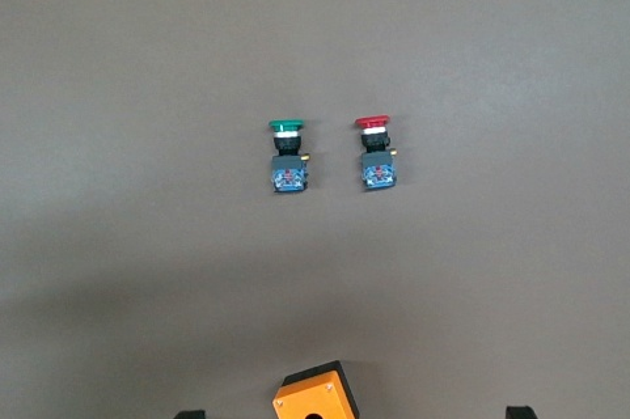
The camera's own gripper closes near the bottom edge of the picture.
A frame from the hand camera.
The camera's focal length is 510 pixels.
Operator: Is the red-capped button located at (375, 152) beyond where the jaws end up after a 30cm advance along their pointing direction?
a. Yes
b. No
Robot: a
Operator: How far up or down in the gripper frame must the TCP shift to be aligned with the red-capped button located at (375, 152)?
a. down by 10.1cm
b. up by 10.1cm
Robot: b
